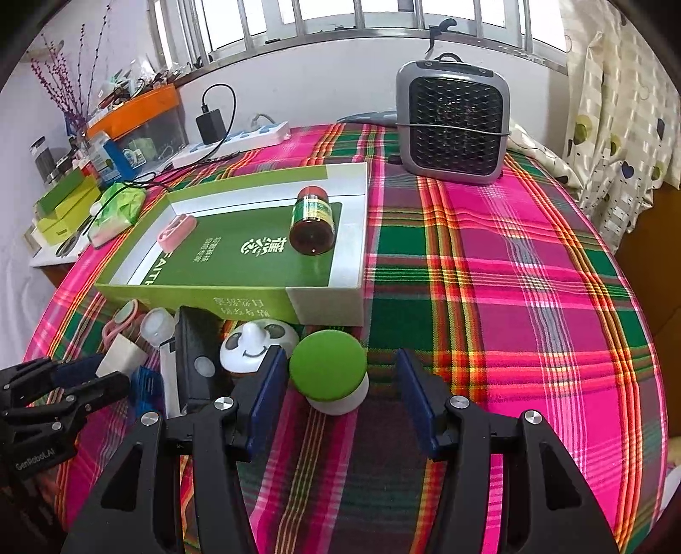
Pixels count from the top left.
The shallow green cardboard box located at (x=255, y=298) appears at a camera distance of 14 centimetres.
The surface at (x=253, y=396) has a depth from the camera of 8 centimetres.
The estimated depth of the surface at (x=211, y=130) from the camera is 40 centimetres.
